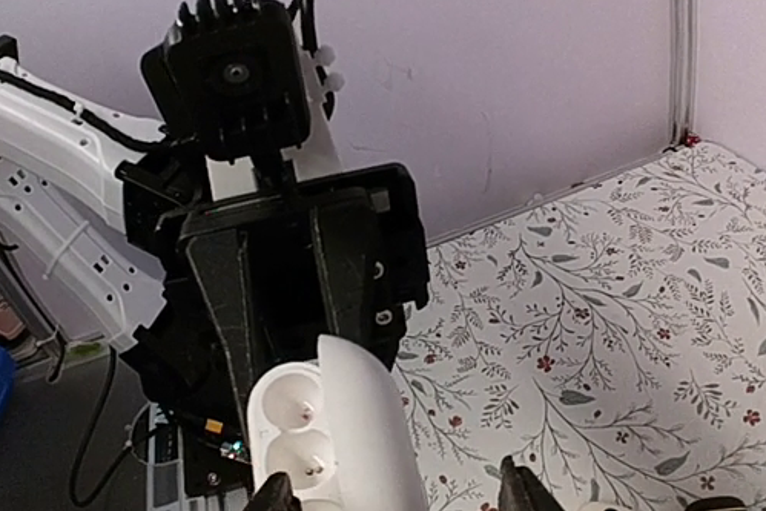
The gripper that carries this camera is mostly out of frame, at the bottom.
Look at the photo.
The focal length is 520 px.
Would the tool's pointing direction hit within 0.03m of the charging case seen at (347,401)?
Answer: yes
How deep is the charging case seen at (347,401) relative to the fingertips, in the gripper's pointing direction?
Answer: roughly 17mm
